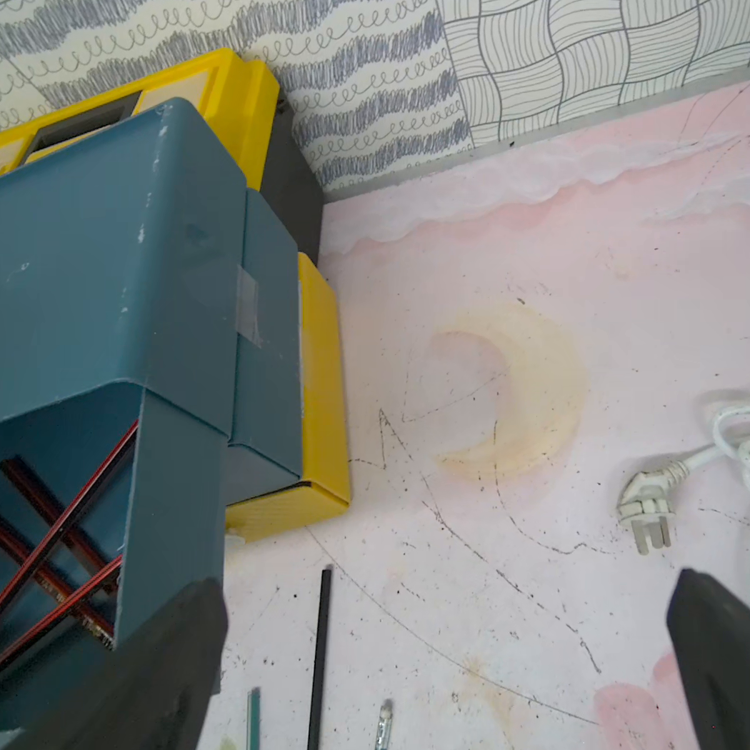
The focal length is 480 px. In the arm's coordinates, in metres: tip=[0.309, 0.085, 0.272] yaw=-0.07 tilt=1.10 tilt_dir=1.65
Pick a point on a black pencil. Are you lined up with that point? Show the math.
Black pencil: at (319, 652)
Going straight down, the gripper lands at: (557, 667)
Gap right in the image ≈ -0.163 m
Gap up in the image ≈ 0.008 m
Image right, in the arm's axes = (cos(yaw), sin(yaw)) = (cos(-0.07), sin(-0.07)) = (0.998, -0.070)
Image up, in the arm's axes = (-sin(yaw), cos(yaw)) = (0.070, 0.998)
Move = gap right × image right + gap up × image up = -0.163 × (0.998, -0.070) + 0.008 × (0.070, 0.998) = (-0.162, 0.019) m
Goal = tip + move = (0.309, 0.085) + (-0.162, 0.019) = (0.147, 0.104) m
Distance to move = √((-0.162)² + 0.019²) = 0.163 m
Lined up (within 0.02 m)? 0.163 ≥ 0.02, so no
